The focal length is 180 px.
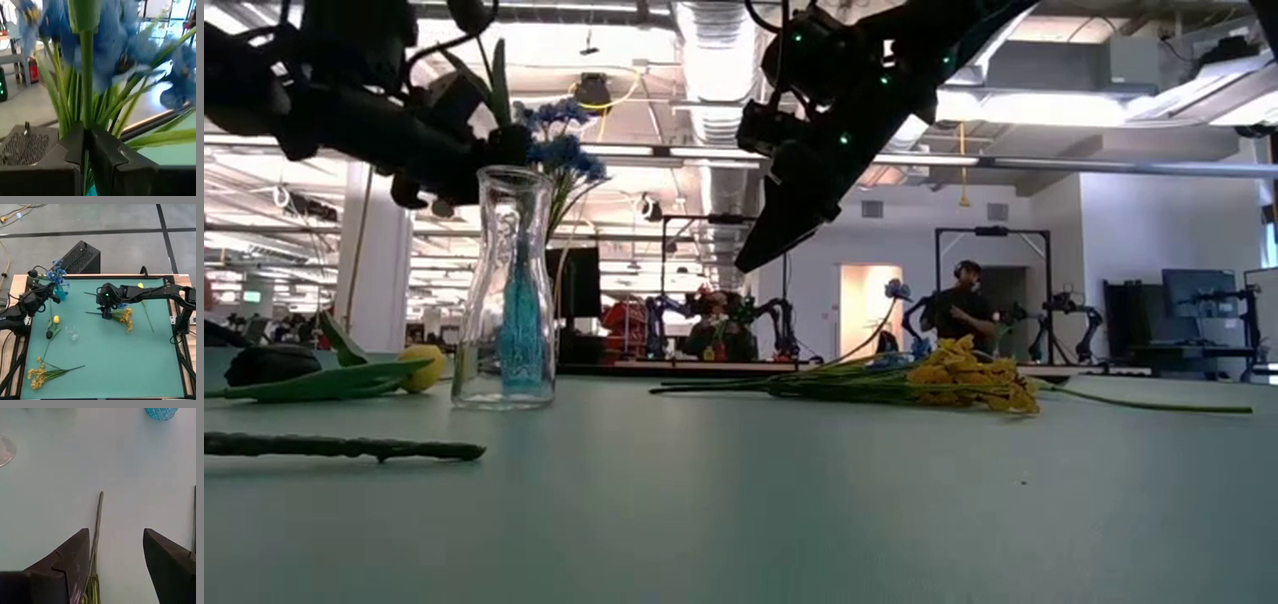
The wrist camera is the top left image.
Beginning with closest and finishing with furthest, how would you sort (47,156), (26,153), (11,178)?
(11,178) → (47,156) → (26,153)

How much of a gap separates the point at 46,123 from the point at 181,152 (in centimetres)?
164.6

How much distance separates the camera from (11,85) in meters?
2.740

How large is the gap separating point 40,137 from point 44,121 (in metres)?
1.139

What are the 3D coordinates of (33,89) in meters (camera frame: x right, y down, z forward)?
(-1.024, -0.134, 2.660)

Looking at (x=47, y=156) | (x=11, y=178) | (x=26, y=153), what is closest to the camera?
(x=11, y=178)

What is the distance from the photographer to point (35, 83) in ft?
9.482

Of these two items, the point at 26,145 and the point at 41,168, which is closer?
the point at 41,168

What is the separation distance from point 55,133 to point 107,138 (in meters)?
0.822

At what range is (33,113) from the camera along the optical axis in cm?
204.5

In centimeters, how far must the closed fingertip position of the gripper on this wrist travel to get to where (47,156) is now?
4.9

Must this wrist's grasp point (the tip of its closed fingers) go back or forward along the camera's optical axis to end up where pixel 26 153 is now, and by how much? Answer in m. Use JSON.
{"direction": "forward", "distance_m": 0.619}

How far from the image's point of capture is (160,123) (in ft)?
1.579

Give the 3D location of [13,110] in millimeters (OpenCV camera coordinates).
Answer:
(-1068, 155, 2093)

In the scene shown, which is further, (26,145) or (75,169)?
(26,145)

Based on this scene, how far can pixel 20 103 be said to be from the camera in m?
2.246

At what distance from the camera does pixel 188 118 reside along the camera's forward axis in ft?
1.706

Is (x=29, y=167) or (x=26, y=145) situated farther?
(x=26, y=145)

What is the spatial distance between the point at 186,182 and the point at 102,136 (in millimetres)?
48

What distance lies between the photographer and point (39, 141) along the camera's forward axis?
0.799 meters

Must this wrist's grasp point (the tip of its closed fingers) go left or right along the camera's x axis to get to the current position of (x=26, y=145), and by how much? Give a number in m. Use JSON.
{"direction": "left", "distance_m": 0.317}

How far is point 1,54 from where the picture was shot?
2.482 meters

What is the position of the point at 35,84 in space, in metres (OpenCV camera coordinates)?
(-1.056, -0.237, 2.871)

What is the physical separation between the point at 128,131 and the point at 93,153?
0.356 m

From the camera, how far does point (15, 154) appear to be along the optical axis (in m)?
0.707

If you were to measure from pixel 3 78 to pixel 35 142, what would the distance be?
5.861 ft

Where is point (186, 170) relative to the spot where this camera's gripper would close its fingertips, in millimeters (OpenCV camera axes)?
(25, -6, -71)
